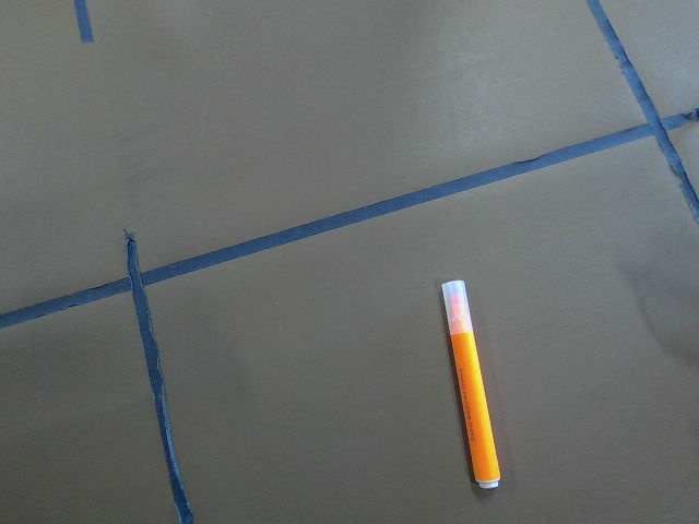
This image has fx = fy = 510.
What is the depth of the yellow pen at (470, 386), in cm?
32.9
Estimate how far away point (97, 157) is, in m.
0.387
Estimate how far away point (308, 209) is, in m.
0.373
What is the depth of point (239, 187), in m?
0.378
